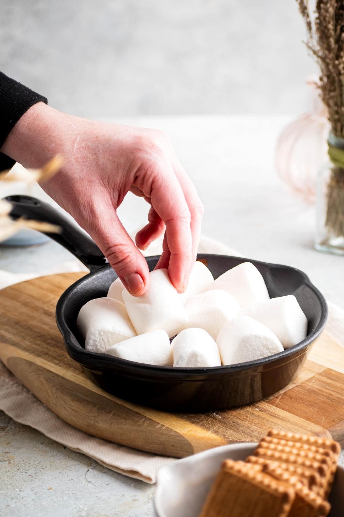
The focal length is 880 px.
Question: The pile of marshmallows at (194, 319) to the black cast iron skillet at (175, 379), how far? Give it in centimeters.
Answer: My estimate is 11.0 cm.

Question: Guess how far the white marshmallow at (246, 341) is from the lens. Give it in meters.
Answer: Its depth is about 0.686 m.

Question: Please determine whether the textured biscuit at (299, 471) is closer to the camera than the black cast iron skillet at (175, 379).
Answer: yes

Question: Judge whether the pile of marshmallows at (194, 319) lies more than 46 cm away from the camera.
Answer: yes

